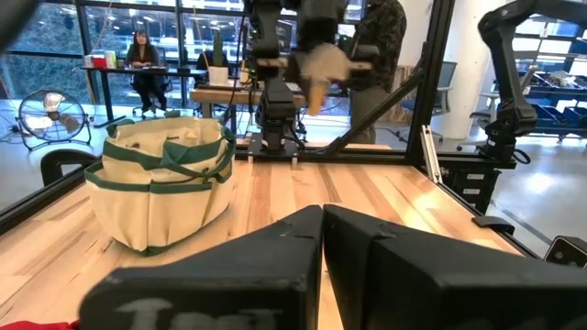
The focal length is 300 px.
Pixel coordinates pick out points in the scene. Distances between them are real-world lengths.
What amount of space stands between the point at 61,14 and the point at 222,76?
11.047 feet

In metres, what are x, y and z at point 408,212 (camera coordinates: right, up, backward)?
(0.200, -0.078, -0.523)

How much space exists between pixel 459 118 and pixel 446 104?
246 mm

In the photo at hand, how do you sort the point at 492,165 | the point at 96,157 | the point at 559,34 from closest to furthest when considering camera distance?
1. the point at 96,157
2. the point at 492,165
3. the point at 559,34

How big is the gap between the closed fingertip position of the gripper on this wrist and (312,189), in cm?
48.5

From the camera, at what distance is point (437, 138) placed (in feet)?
11.906

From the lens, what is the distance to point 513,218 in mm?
2295

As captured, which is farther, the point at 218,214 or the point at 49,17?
the point at 49,17

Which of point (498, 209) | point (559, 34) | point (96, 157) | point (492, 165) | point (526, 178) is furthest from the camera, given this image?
point (559, 34)

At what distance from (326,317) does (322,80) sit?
11.86 inches

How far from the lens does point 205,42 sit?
3.951 metres

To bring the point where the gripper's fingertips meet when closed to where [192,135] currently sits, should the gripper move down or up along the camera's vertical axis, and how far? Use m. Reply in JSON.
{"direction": "up", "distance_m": 0.073}

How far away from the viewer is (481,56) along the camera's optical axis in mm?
3434

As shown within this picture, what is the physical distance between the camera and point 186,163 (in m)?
0.334

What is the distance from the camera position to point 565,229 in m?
2.168

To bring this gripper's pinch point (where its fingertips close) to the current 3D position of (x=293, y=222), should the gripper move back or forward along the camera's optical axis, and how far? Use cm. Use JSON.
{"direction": "back", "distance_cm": 2.8}

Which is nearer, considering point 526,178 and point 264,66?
point 264,66

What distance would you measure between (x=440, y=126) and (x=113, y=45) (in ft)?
14.450

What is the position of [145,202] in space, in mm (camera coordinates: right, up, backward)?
(-170, -38, -335)

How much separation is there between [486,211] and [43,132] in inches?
160.30

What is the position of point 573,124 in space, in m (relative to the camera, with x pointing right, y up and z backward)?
(3.622, 0.573, -3.829)

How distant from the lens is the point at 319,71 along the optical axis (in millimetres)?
420

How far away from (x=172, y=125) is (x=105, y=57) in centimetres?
409.8

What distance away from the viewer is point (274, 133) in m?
0.721

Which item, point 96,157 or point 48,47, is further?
point 48,47

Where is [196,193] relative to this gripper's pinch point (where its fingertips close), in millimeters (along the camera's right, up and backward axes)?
(-132, -13, -257)

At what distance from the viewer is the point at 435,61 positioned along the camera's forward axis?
671 millimetres
